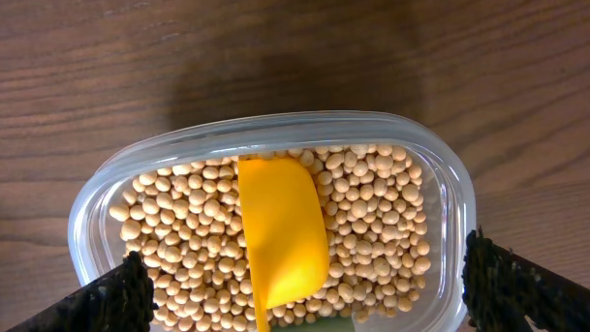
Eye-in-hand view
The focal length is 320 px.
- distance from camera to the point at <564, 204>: 21cm.
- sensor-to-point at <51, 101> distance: 18cm.
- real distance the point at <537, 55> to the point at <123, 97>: 24cm.
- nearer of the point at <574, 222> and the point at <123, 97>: The point at <123, 97>.
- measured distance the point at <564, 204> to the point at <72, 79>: 31cm.
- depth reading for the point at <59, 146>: 18cm.
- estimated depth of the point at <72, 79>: 17cm.
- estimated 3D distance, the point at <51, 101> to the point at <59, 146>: 3cm.
